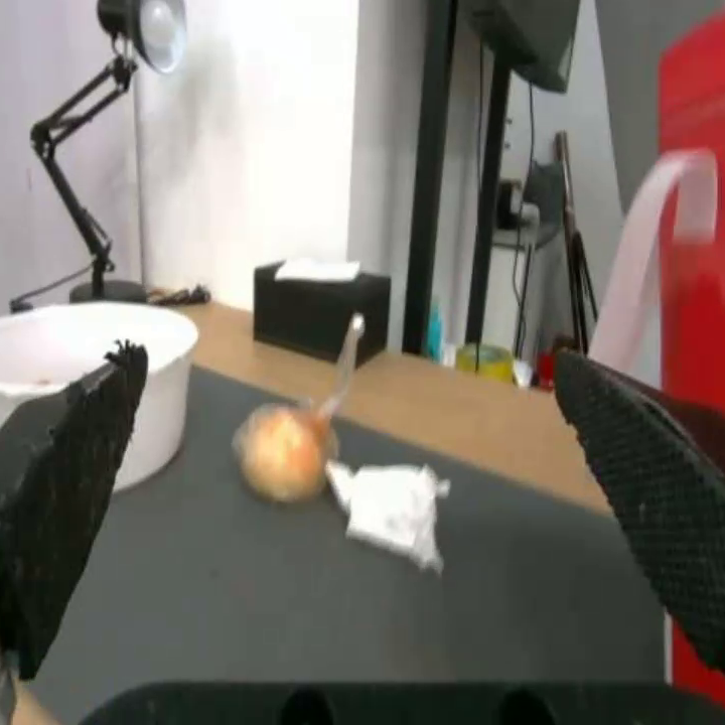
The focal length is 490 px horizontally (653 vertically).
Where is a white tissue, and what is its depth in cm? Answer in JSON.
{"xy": [312, 270], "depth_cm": 78.6}
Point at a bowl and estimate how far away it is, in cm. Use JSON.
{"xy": [17, 358], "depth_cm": 53.6}
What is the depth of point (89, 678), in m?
0.31
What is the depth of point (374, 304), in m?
0.77
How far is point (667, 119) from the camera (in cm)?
20.2
